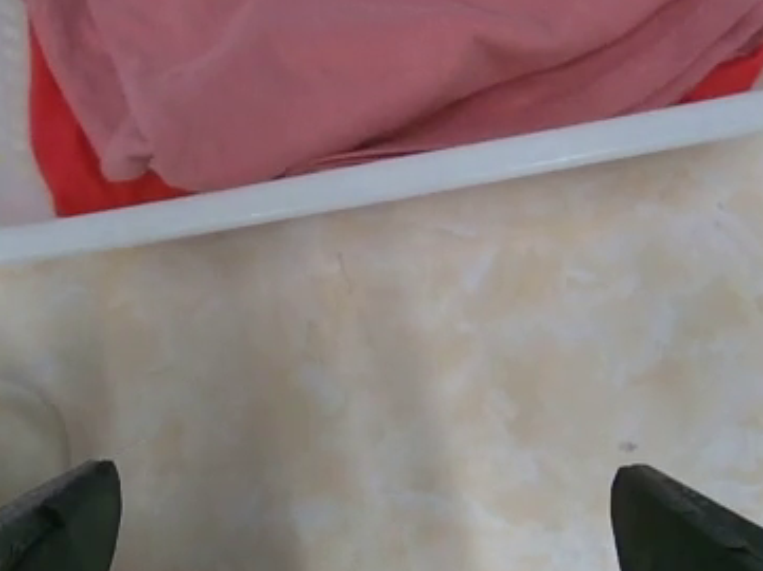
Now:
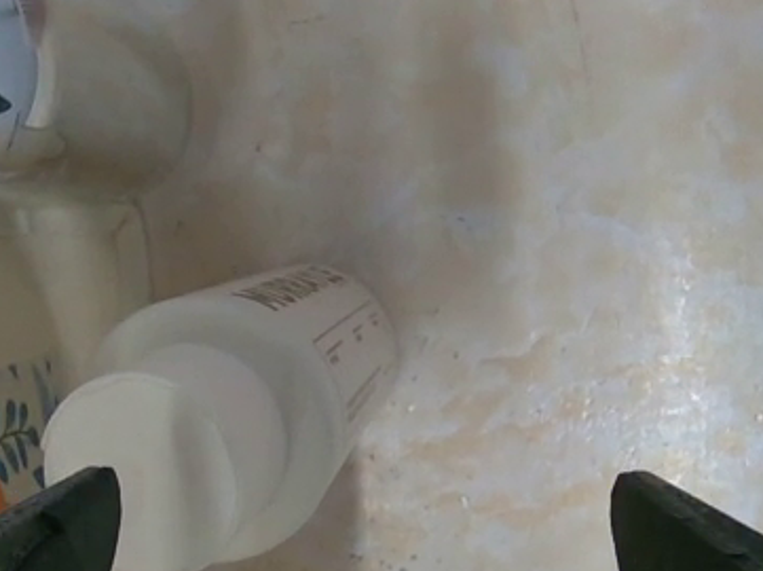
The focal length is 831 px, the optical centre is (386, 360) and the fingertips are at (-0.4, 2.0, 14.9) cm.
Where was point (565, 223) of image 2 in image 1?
[391, 503]
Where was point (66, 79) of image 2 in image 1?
out of view
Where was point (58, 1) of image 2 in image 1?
out of view
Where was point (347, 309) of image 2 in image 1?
out of view
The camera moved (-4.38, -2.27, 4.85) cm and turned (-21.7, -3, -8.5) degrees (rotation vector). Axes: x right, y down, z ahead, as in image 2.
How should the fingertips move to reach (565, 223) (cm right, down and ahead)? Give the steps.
Same point in image 1: (391, 503)
Lens distortion: small
Without the rotation = (391, 503) rotated by (21.7, 3, 8.5) degrees = (437, 188)
Shift in x = 437 - 565 = -128 px
Pixels from centre = 437 - 386 = 51 px
Depth = (focal length × move right - pixels from centre × move ahead) / shift = (831 × (-4.38) - 51 × 4.85) / (-128) = (-3639.78 - 247.35) / (-128) = -3887.13 / (-128) = 30.4 cm
Right of the camera = (x - centre x) × depth / focal length = (565 - 386) × 30.4 / 831 = 6.5 cm
Down from the camera = (y - centre y) × depth / focal length = (223 - 360) × 30.4 / 831 = -5.0 cm
From the fingertips = (right, down, depth) - fingertips = (6.5, -5.0, 30.4) - (-0.4, 2.0, 14.9) = (6.9, -7.0, 15.5) cm
Between the fingers? no
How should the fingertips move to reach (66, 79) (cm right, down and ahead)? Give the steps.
Same point in image 1: out of view, so can't triangulate
Depth ≈ 21.9 cm
Right of the camera = (x - centre x) × depth / focal length = (66 - 386) × 21.9 / 831 = -8.4 cm
Down from the camera = (y - centre y) × depth / focal length = (79 - 360) × 21.9 / 831 = -7.4 cm
From the fingertips = (right, down, depth) - fingertips = (-8.4, -7.4, 21.9) - (-0.4, 2.0, 14.9) = (-8.0, -9.4, 7.0) cm
Between the fingers? no
